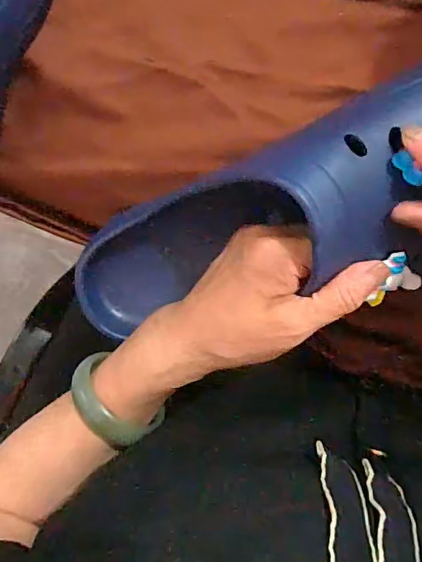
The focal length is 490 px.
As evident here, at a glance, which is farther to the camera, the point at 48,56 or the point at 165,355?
the point at 48,56

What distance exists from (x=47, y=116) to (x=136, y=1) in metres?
0.10

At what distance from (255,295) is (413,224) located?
87 mm

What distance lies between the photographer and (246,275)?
10.17 inches

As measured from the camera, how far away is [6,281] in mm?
1002

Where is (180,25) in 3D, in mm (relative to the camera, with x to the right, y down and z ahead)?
(-22, -177, 326)

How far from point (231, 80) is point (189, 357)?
189 millimetres

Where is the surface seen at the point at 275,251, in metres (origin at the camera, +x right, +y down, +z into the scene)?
(0.032, -0.016, 0.254)

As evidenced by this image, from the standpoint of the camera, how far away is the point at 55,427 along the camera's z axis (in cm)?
32.1

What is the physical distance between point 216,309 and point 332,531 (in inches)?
4.45

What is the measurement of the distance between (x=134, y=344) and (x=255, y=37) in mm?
221

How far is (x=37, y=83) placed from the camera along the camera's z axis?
0.32 m

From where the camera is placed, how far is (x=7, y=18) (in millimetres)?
274

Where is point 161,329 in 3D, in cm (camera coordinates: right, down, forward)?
(-2.9, 2.7, 28.7)

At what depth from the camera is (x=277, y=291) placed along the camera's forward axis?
256 mm

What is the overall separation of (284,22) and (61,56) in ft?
0.51

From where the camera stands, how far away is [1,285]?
1.00 m

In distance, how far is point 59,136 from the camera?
33.1 cm

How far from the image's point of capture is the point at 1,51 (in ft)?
0.91
